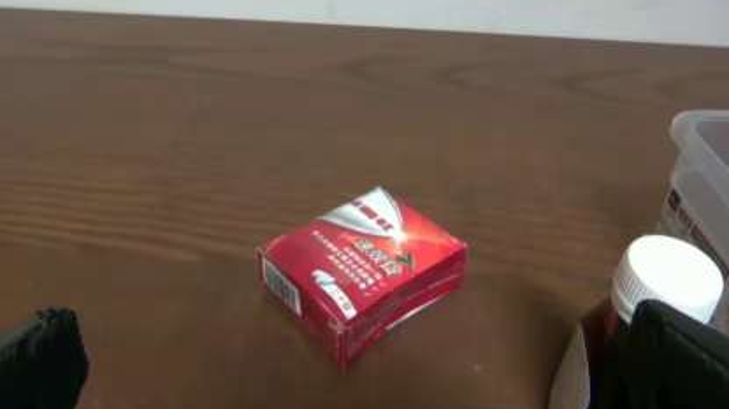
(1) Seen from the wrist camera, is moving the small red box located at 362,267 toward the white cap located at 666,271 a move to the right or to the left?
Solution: right
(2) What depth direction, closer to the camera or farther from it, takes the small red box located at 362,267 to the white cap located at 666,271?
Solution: closer
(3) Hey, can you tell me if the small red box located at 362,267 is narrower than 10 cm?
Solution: Yes
